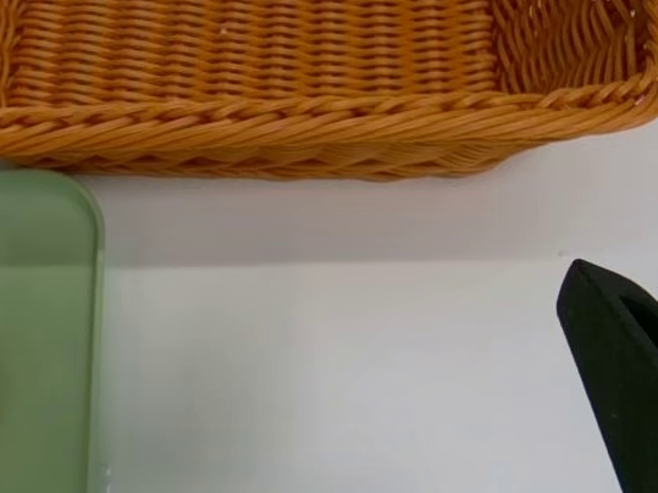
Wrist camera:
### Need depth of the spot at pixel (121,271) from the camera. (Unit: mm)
Approximately 333 millimetres

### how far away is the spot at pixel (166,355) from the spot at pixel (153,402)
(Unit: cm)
Approximately 2.0 centimetres

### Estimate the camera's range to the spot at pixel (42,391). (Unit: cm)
Approximately 30.3 centimetres

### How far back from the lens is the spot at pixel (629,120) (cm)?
Approximately 28.5 centimetres

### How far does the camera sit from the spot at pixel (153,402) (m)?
Approximately 0.309 metres

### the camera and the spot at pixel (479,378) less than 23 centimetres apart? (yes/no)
No

